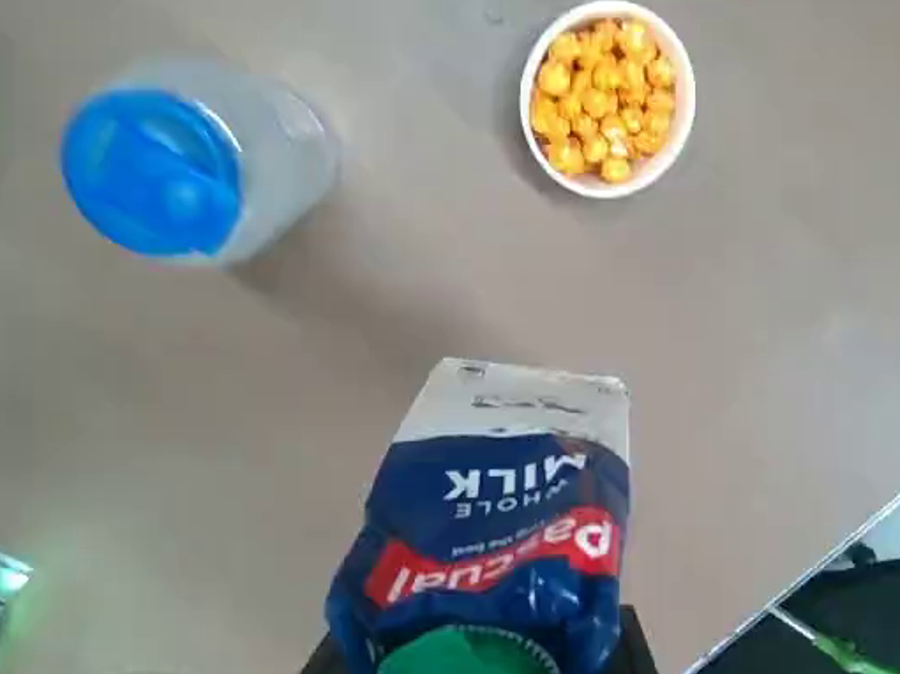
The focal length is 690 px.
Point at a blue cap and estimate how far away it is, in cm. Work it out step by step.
Location: (149, 164)
Opposite edges: (64, 172), (237, 172)
Size in pixels = 237 - 64 = 173 px
Actual size: about 6.3 cm
Distance = focal length * actual size / size in pixels = 690 * 6.3 / 173 = 25.1 cm
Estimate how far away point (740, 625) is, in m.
0.739
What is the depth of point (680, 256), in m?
0.560
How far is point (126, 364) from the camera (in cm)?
53.2
